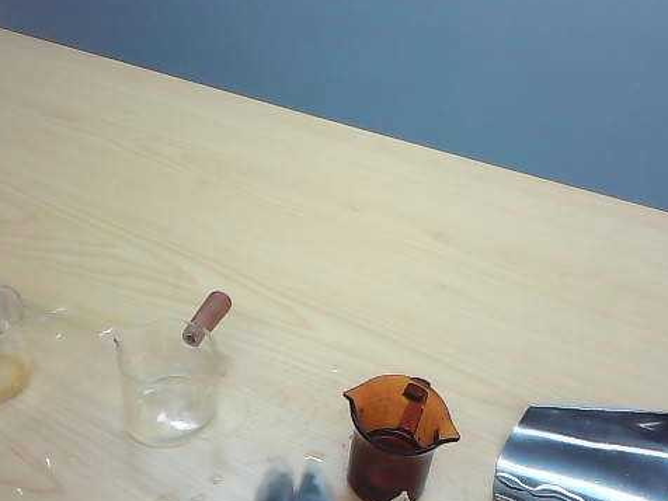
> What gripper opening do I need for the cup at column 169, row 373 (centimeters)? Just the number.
6.8
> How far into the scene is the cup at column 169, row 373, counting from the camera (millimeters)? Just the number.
465
